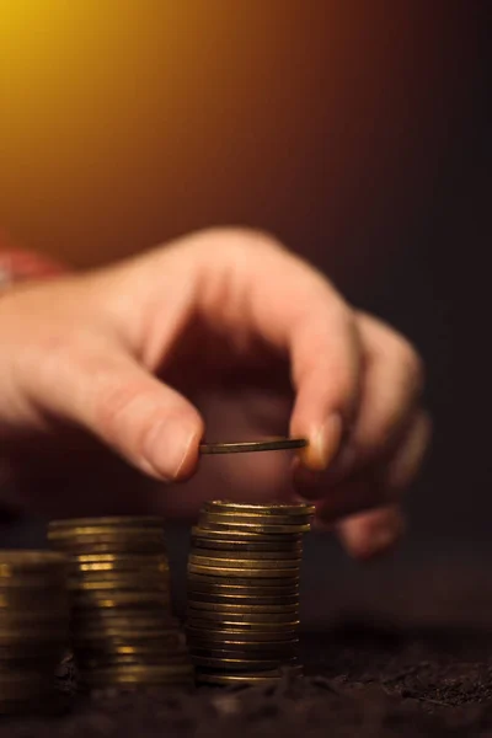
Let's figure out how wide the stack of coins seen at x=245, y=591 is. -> It measures about 0.9 in.
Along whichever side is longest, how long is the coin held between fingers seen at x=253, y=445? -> It comes to about 0.9 in.
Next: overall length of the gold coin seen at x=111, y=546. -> It's 0.9 in long.
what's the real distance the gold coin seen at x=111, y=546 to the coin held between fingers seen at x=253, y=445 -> I get 1.5 in.
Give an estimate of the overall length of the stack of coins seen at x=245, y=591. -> I'd say 1.5 in.
